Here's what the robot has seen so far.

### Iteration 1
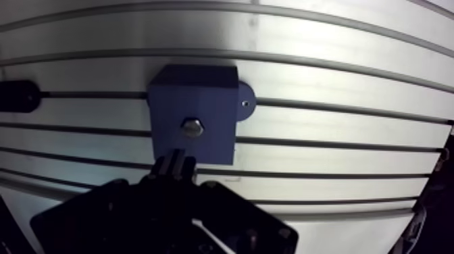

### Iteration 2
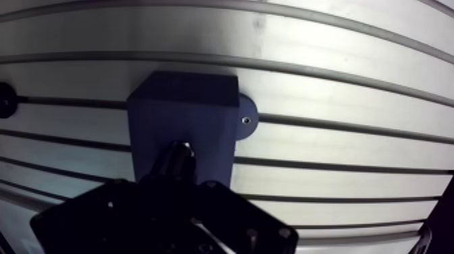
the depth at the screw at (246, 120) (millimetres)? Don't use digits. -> two hundred thirty-six millimetres
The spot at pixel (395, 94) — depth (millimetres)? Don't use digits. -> two hundred twenty-two millimetres
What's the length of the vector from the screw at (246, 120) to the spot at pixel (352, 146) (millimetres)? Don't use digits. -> one hundred twenty millimetres
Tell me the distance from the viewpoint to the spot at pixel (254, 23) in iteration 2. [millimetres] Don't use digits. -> one hundred ninety-nine millimetres
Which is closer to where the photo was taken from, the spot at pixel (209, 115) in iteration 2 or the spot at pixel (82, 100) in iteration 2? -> the spot at pixel (209, 115) in iteration 2
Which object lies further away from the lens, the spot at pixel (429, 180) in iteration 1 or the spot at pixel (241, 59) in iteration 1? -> the spot at pixel (429, 180) in iteration 1
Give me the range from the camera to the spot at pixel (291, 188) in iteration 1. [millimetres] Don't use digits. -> three hundred forty-two millimetres
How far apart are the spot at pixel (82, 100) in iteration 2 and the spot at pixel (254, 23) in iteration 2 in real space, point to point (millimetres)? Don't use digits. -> one hundred eighty-nine millimetres
